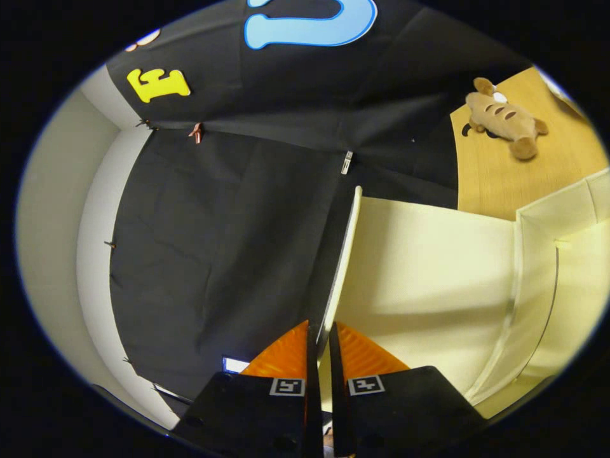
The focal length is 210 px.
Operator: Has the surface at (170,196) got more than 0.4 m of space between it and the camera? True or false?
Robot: True
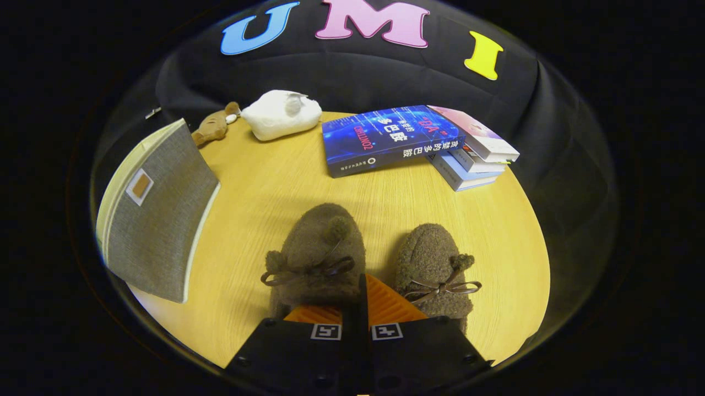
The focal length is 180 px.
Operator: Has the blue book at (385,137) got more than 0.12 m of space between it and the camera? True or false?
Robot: True
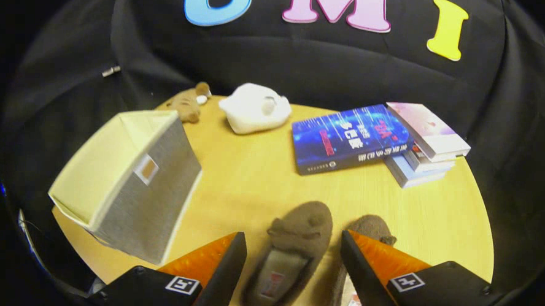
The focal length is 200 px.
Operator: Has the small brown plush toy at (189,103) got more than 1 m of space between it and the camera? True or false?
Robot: False
